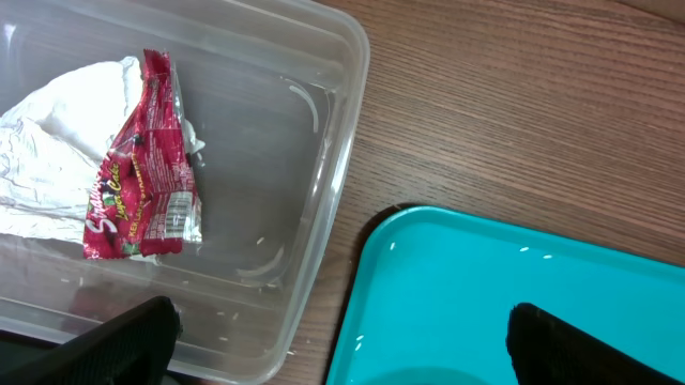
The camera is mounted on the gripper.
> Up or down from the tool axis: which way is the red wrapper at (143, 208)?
In gripper coordinates, the vertical direction toward the red wrapper at (143, 208) is down.
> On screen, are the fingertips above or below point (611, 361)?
In the picture, the fingertips are above point (611, 361).
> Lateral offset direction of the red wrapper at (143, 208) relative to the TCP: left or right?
With respect to the fingers, the red wrapper at (143, 208) is located on the left.
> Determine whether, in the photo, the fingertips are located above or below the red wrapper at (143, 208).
The fingertips appear below the red wrapper at (143, 208) in the photo.
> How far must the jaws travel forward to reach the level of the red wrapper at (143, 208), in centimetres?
The gripper's remaining advance to be level with the red wrapper at (143, 208) is 12.6 cm.
